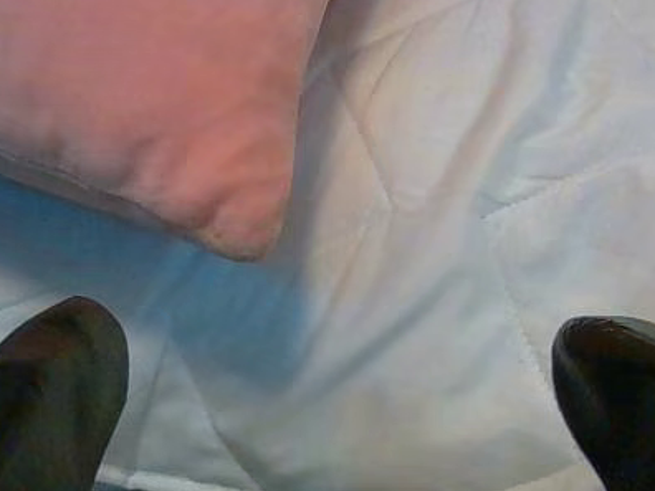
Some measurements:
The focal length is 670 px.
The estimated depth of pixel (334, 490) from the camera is 0.250 m.
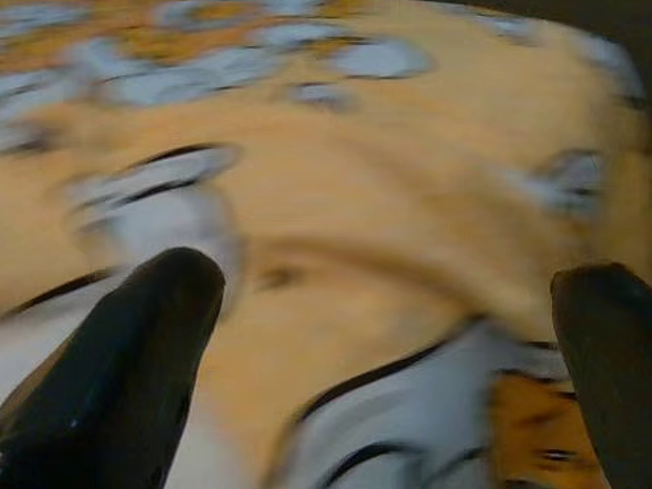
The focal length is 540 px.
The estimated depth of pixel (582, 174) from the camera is 0.465 m.
